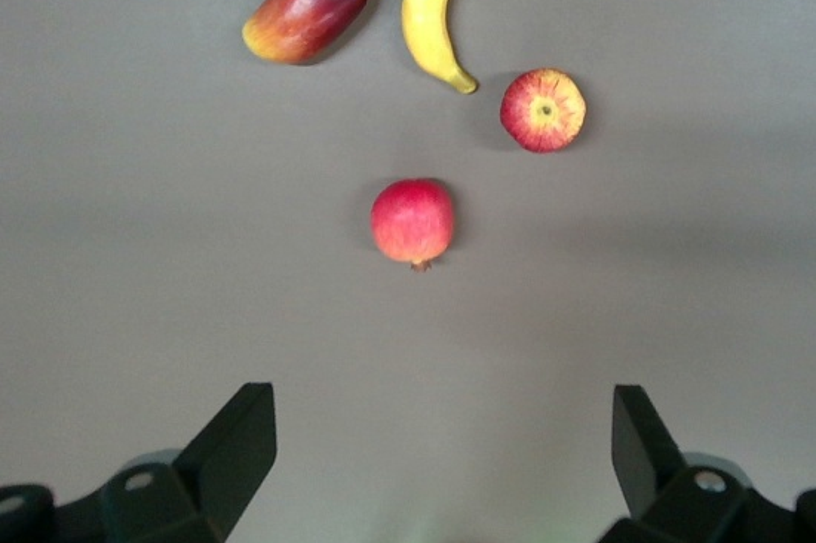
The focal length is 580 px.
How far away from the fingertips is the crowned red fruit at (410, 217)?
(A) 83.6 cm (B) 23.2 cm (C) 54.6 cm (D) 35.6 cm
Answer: (D) 35.6 cm
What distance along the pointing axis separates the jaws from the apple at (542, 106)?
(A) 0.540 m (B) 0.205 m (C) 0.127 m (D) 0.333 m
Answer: (D) 0.333 m
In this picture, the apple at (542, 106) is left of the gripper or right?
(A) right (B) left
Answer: (A) right
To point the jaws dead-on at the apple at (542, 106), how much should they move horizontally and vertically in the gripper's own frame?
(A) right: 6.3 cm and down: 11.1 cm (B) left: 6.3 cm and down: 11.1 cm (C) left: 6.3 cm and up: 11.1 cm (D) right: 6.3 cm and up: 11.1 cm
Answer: (D) right: 6.3 cm and up: 11.1 cm
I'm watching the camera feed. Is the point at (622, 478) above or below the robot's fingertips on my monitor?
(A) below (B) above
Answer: (A) below
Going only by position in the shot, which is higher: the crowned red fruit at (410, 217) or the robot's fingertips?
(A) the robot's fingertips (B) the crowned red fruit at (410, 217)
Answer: (B) the crowned red fruit at (410, 217)
